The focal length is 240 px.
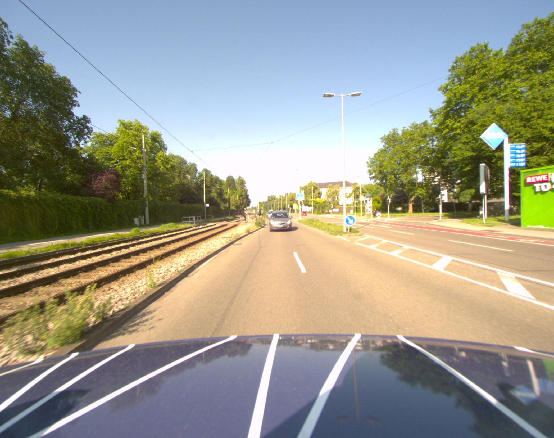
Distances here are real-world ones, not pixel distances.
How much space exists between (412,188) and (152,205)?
52.6 m

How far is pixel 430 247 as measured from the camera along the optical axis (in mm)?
9918

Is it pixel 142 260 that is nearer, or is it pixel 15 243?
pixel 142 260

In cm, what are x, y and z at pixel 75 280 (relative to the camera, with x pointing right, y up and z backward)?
(-544, -165, -653)

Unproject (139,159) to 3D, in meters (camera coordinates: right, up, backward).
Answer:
(-19.87, 8.58, -34.44)

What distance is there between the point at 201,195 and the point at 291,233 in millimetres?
43561

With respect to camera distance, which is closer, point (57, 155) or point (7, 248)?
point (7, 248)

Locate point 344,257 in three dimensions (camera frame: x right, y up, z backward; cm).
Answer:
(230, -130, -819)

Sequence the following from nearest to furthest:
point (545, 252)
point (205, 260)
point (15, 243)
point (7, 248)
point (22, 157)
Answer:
point (205, 260) → point (545, 252) → point (7, 248) → point (15, 243) → point (22, 157)

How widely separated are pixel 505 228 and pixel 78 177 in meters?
35.0

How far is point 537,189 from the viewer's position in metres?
14.9

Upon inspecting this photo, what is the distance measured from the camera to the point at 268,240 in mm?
13713

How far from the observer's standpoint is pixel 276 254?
9275 millimetres

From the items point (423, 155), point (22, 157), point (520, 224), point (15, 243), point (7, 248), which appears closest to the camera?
point (7, 248)

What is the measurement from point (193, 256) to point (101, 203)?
16.6m

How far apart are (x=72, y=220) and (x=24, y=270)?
11.5 meters

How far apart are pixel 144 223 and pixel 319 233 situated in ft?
68.6

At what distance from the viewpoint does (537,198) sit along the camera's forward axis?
15001 mm

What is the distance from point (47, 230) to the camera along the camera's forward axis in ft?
51.1

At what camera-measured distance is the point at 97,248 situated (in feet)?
39.9

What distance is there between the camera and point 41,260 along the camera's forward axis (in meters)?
8.83

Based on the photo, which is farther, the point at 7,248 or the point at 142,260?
the point at 7,248

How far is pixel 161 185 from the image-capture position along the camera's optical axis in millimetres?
33514
